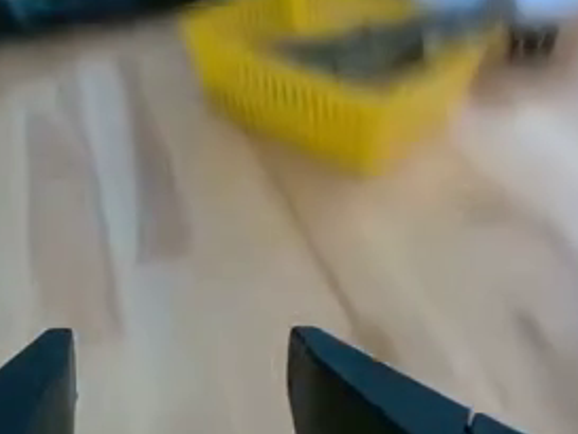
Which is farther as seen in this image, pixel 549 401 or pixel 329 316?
pixel 329 316

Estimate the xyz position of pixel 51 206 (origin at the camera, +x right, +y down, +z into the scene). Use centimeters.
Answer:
(-13.5, -0.7, 37.7)

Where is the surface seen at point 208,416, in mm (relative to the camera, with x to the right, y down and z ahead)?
(-33, 81, 278)

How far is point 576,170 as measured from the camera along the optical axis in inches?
16.50

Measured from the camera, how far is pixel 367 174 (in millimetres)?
410

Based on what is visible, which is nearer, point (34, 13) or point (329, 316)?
point (329, 316)

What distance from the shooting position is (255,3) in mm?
474

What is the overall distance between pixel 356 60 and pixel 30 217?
0.671 ft

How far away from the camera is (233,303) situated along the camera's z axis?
0.327 meters

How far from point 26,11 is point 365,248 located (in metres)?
0.348

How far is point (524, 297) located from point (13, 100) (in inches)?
13.60

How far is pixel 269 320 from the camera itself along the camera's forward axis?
0.321m

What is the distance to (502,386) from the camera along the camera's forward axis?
301 millimetres

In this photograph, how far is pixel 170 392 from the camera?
0.935 feet

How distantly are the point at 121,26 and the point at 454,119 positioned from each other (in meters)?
0.275

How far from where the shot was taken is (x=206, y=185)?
0.398 m

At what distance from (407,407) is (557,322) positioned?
26.6 cm

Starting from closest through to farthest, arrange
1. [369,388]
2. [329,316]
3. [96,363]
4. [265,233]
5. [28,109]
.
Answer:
[369,388] → [96,363] → [329,316] → [265,233] → [28,109]

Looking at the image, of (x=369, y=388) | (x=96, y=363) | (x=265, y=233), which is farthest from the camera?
(x=265, y=233)

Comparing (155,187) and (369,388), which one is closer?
(369,388)

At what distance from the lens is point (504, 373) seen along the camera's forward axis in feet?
1.007

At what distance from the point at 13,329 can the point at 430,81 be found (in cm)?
24.9

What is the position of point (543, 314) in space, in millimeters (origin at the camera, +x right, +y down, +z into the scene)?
(109, 44, 334)
